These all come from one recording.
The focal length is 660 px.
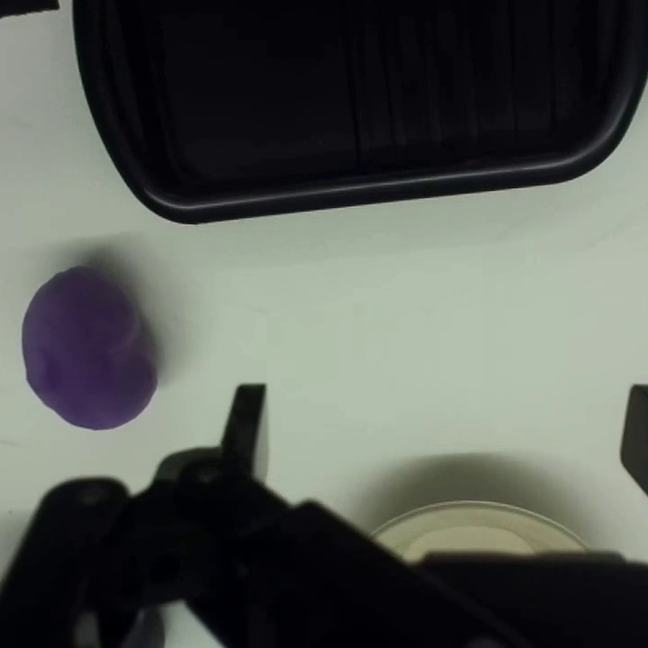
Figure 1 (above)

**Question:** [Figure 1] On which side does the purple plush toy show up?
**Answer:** Left

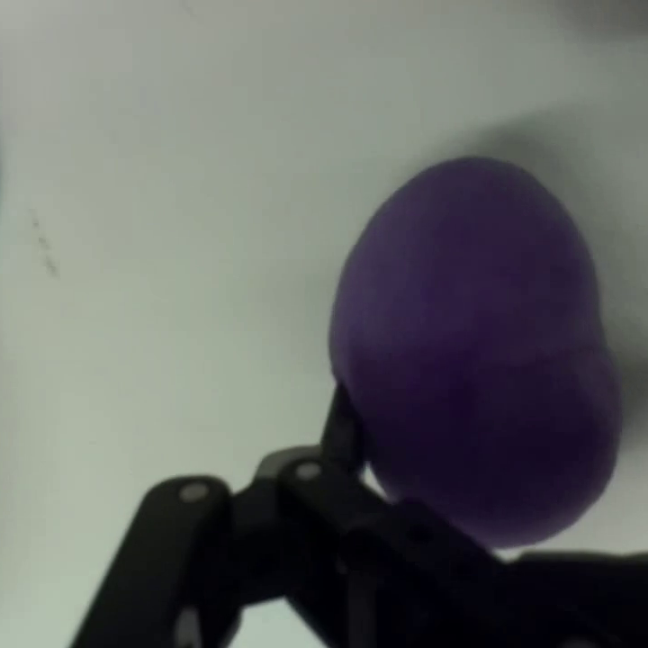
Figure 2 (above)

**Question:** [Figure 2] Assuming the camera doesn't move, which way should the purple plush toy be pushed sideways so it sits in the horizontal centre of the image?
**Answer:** Left

